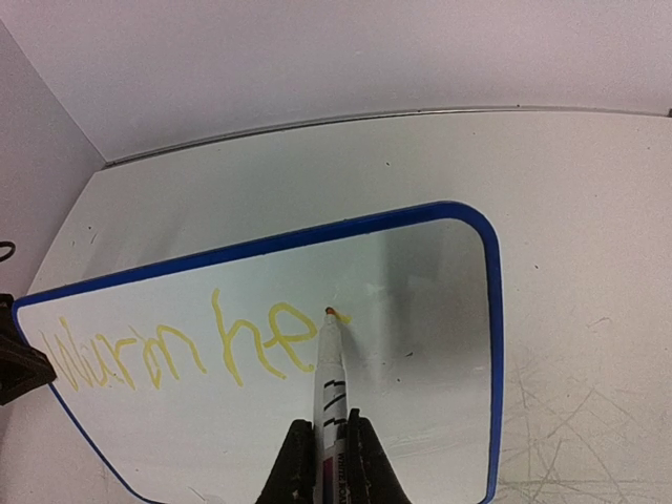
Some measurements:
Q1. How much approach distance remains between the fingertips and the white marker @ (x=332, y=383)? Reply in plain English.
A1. Ignoring sideways offset, the white marker @ (x=332, y=383) is ahead of the fingertips along the gripper's pointing direction by 1.4 cm.

